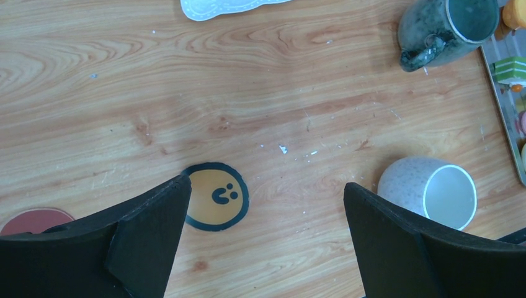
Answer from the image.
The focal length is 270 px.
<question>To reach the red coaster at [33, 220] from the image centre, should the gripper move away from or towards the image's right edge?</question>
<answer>away from</answer>
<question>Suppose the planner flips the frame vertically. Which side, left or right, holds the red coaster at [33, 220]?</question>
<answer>left</answer>
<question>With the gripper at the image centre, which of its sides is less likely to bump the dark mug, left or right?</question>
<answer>left</answer>
